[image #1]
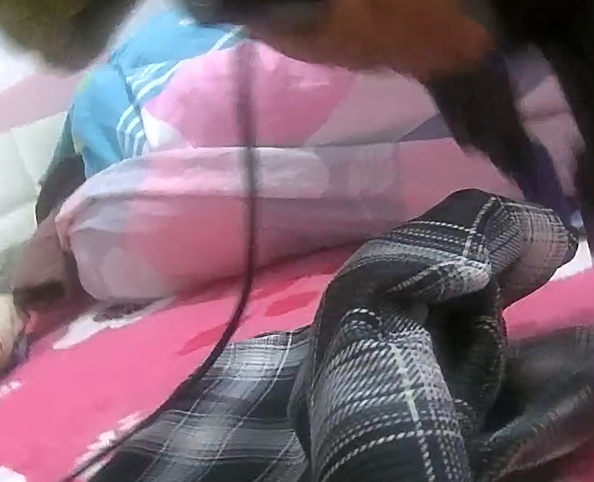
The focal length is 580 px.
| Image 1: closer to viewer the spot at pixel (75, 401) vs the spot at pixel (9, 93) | spot at pixel (75, 401) |
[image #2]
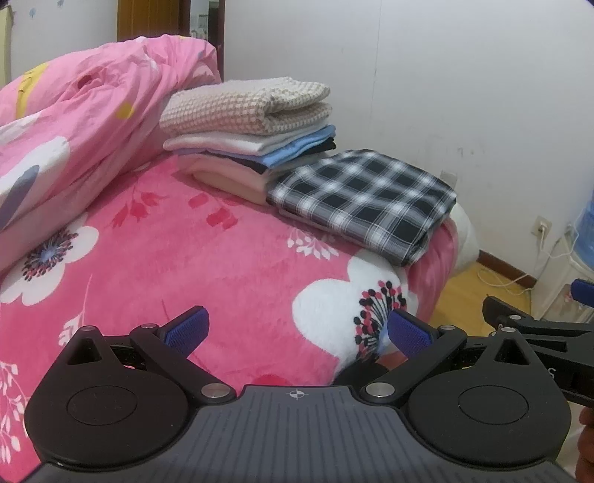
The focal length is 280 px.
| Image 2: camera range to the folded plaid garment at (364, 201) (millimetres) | 404 |
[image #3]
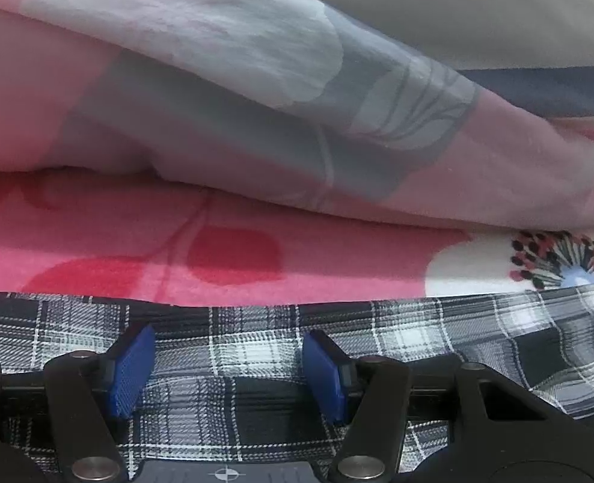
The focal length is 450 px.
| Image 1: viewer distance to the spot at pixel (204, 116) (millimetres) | 610 |
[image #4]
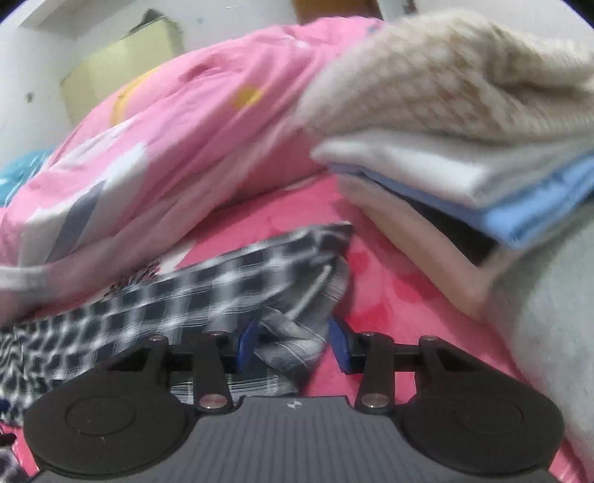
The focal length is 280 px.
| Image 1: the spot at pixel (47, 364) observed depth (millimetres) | 670 |
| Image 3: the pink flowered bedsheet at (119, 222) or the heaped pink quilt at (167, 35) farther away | pink flowered bedsheet |
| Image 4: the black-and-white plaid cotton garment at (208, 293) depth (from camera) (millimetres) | 305 |
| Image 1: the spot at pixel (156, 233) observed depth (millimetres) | 666 |
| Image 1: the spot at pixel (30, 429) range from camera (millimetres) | 449 |
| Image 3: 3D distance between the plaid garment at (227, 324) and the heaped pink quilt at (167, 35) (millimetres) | 106 |
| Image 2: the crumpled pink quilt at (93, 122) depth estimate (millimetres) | 400 |
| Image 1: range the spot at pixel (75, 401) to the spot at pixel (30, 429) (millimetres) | 49 |
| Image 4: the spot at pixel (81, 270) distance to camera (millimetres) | 373 |
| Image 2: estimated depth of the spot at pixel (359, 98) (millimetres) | 1222 |
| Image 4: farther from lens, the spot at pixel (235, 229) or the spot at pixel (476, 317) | spot at pixel (235, 229) |
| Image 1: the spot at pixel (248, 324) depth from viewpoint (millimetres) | 505 |
